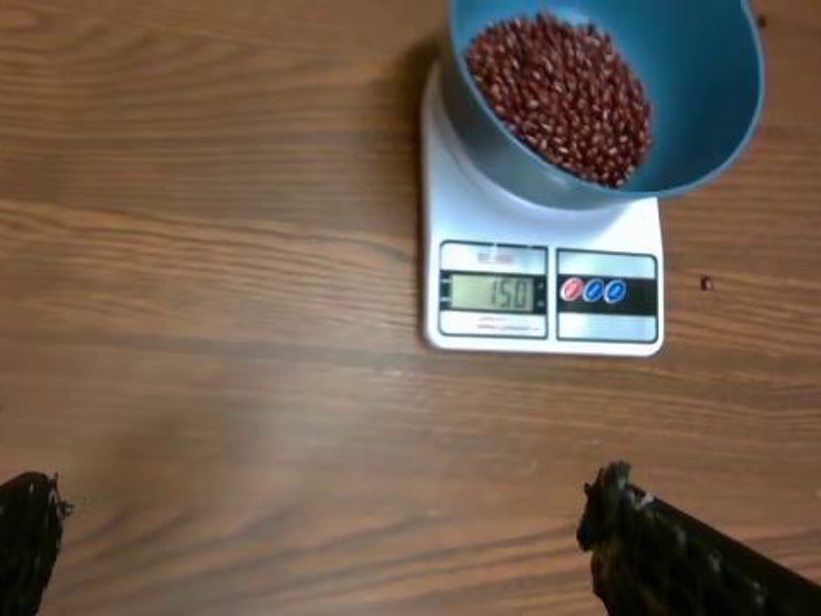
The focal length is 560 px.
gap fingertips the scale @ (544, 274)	0.275 meters
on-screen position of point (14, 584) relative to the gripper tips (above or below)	Below
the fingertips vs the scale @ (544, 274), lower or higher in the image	Lower
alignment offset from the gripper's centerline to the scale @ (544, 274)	0.127 meters to the right; 0.055 meters down
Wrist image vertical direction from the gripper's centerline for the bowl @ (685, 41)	Up
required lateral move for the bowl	Right
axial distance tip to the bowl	0.279 meters
